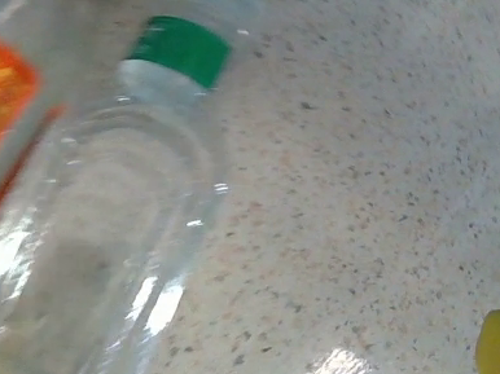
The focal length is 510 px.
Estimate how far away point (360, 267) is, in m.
0.219
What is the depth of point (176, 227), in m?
0.200
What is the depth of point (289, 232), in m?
0.213
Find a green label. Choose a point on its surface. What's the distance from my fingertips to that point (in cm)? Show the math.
Where the fingertips would meet: pixel (228, 334), depth ~ 9.3 cm
Green label: pixel (174, 43), depth ~ 16.4 cm
Ahead = object depth - fingertip depth = 16.4 - 9.3 = 7.1 cm
Right of the fingertips ~ -1.7 cm
Down from the fingertips ~ -6.9 cm
Straight-line distance = sqrt(ahead**2 + right**2 + down**2) = sqrt(7.1**2 + (-1.7)**2 + (-6.9)**2) = 10.0 cm
